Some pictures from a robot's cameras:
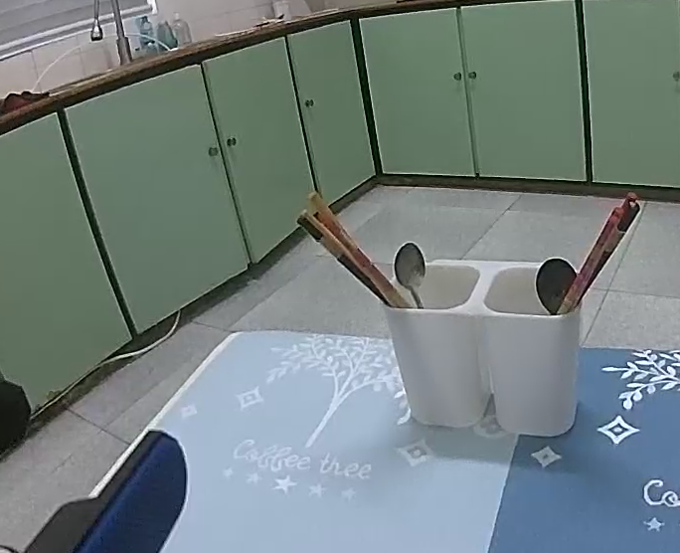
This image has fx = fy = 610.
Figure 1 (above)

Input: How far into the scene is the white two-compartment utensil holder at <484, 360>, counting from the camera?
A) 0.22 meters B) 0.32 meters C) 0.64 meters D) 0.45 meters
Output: D
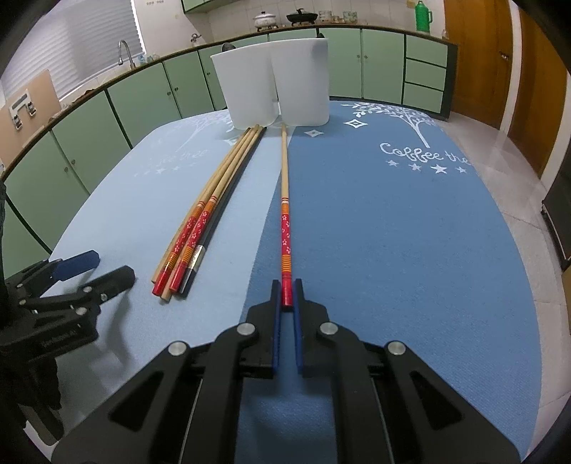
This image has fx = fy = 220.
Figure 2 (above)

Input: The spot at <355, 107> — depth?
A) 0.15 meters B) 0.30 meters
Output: B
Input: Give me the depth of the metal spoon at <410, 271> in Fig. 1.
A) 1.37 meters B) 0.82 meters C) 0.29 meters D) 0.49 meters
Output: D
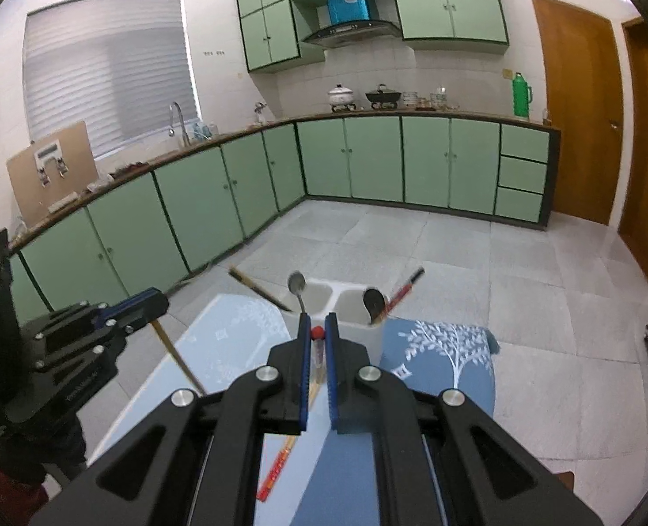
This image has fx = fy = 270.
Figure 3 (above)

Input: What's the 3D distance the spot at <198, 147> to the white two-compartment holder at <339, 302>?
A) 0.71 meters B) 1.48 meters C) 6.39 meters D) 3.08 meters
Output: B
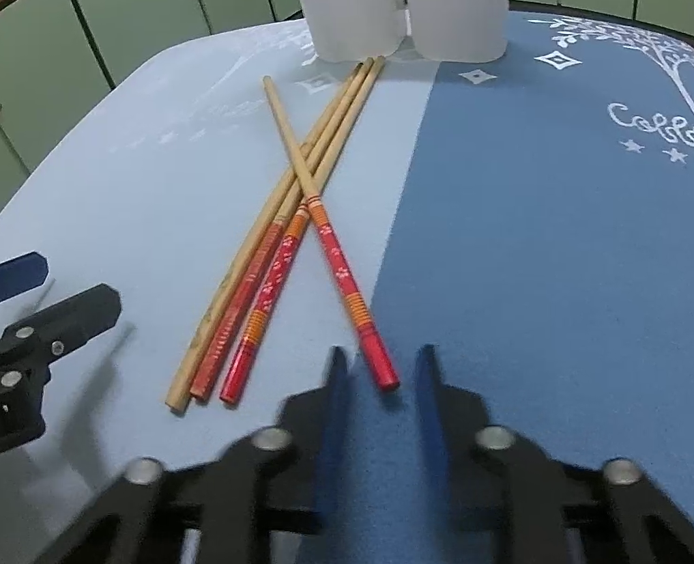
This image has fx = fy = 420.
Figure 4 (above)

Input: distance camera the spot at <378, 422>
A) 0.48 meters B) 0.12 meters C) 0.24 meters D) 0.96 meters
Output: B
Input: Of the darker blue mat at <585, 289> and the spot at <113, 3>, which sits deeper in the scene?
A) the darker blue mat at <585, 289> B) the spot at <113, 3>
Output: B
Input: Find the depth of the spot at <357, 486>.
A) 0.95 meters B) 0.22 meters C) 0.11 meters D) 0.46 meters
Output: C
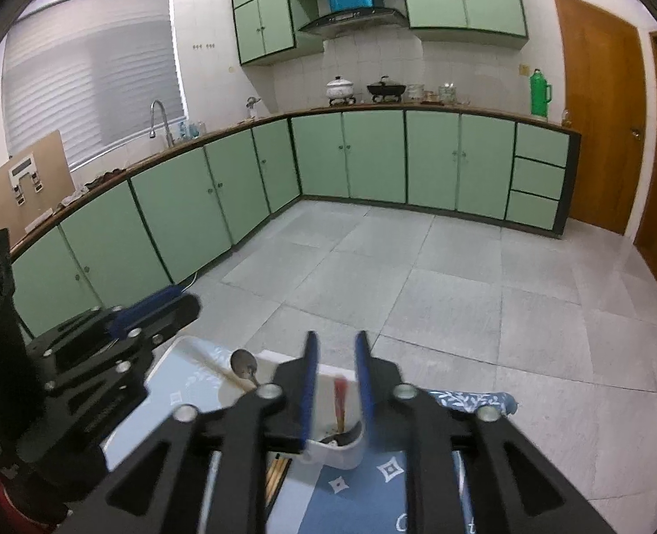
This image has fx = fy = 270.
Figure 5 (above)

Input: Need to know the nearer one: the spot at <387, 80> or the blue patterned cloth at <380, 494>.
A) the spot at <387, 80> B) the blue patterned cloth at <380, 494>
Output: B
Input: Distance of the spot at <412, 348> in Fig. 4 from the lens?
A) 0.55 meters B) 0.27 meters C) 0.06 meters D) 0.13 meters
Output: D
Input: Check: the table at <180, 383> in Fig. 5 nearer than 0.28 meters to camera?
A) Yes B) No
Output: B
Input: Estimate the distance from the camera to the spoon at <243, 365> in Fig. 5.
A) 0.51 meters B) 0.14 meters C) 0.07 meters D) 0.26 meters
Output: D
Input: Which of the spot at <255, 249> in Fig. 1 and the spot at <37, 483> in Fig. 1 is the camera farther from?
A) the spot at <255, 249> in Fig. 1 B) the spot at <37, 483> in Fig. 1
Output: A
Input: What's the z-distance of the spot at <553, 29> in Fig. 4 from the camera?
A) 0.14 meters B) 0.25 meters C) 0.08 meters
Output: B
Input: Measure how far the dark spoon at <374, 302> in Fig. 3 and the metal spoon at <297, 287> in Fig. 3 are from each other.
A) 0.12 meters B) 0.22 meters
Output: A
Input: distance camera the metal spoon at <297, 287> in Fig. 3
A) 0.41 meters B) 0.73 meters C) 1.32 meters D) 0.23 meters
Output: A
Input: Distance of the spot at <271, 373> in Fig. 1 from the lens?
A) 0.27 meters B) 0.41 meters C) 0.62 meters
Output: C
